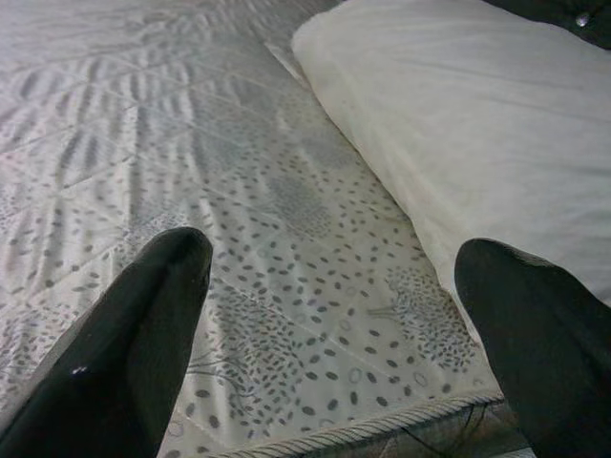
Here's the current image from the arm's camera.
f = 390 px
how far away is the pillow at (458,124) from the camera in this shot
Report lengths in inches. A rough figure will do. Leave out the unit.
14

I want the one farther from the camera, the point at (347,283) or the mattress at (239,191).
mattress at (239,191)

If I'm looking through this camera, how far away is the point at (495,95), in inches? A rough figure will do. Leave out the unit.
14

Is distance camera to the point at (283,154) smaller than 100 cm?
Yes

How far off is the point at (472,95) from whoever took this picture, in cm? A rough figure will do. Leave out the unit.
36

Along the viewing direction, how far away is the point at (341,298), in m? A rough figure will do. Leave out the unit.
0.34

